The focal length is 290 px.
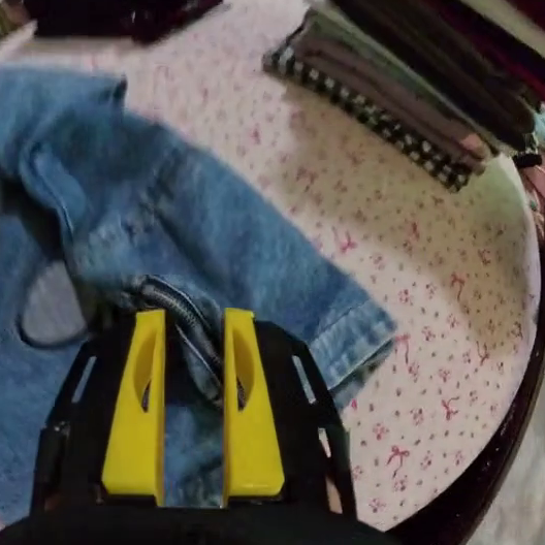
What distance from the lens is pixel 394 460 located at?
0.260 metres

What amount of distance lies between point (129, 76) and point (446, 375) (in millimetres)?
617

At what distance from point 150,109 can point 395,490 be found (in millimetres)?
561

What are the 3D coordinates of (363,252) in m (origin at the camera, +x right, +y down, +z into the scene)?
(0.106, -0.024, 0.337)

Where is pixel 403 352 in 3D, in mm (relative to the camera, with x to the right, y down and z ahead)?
(147, 81, 305)

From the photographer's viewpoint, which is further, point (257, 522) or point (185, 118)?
point (185, 118)

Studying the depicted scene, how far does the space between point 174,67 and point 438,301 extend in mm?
517

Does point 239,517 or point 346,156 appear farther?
point 346,156

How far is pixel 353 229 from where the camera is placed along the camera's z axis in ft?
1.135

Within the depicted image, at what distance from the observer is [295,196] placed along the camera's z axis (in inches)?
13.58

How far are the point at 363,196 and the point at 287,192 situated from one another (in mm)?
102

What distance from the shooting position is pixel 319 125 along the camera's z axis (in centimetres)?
40.7

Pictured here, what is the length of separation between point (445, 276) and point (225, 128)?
0.339 meters

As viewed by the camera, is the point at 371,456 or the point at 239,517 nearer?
the point at 239,517

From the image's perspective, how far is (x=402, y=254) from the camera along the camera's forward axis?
35.1cm

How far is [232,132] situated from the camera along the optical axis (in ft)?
1.204

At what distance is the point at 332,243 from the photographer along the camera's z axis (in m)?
0.332

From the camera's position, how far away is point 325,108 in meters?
0.427

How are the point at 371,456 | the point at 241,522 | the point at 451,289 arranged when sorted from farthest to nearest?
1. the point at 451,289
2. the point at 371,456
3. the point at 241,522

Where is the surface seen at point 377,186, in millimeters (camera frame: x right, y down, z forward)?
(143, -115, 383)

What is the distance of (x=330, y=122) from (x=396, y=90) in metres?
0.111

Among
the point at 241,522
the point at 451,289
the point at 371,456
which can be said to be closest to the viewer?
the point at 241,522

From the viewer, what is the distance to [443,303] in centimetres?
34.1
